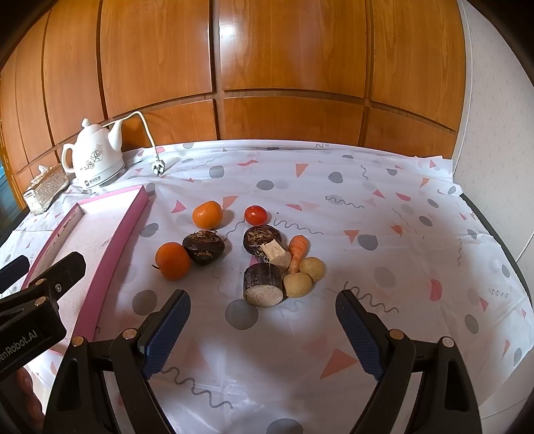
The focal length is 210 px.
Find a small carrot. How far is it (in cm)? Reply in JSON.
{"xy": [297, 252], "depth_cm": 22.3}
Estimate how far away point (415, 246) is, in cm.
23.8
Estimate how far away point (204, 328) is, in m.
0.164
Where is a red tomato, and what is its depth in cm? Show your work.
Location: (256, 214)
Endpoints: (244, 215), (268, 215)
Size in pixels = 268 − 244 = 24 px
Physical size ≈ 3.2 cm
Depth = focal length × physical size / size in pixels = 210 × 3.2 / 24 = 28.0 cm
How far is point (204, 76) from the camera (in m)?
0.385
